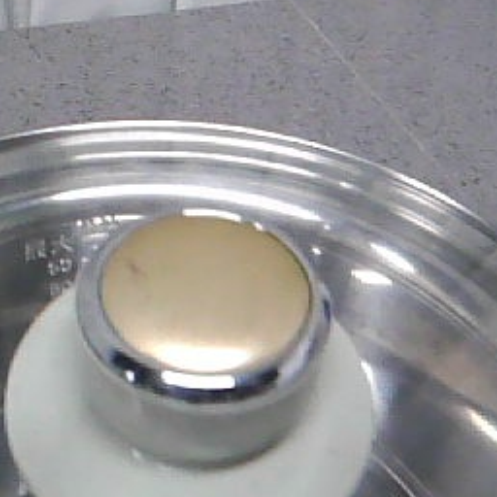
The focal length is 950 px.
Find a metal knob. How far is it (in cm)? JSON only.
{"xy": [202, 309], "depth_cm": 16.6}
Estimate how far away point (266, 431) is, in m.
0.167
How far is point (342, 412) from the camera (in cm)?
18.4
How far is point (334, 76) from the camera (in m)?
0.587
